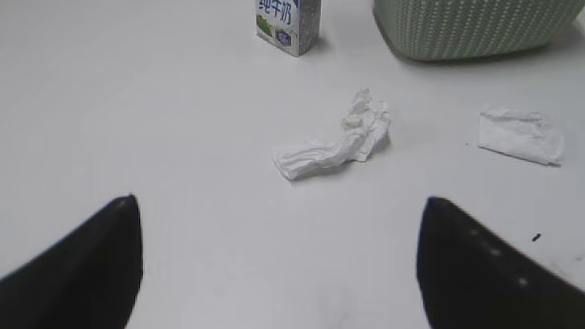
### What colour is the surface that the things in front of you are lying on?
The surface is white.

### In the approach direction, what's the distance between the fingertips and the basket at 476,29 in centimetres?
36.4 centimetres

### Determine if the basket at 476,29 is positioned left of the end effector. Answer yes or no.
no

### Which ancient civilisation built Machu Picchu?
The Inca

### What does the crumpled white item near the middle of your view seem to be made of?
It seems to be made of thin tissue paper.

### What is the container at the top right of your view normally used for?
It is normally used for holding or storing things.

